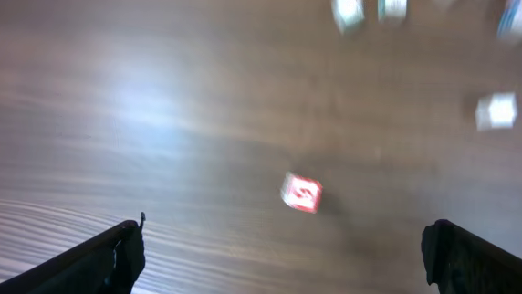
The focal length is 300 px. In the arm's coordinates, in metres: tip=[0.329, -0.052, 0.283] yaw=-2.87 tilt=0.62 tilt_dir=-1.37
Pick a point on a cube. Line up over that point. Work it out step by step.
Cube: at (302, 188)
Where the gripper would land: (276, 192)
Offset right in the image ≈ 0.025 m
Offset up in the image ≈ 0.009 m
Image right, in the arm's axes = (cos(yaw), sin(yaw)) = (cos(-2.87), sin(-2.87)) = (-0.963, -0.268)
Image up, in the arm's axes = (-sin(yaw), cos(yaw)) = (0.268, -0.963)
Move = offset right × image right + offset up × image up = 0.025 × (-0.963, -0.268) + 0.009 × (0.268, -0.963) = (-0.022, -0.015) m
Target = tip + move = (0.329, -0.052) + (-0.022, -0.015) = (0.307, -0.067) m
Distance to move = √((-0.022)² + (-0.015)²) = 0.027 m
Lined up before moving (within 0.02 m)? 0.027 ≥ 0.02, so no
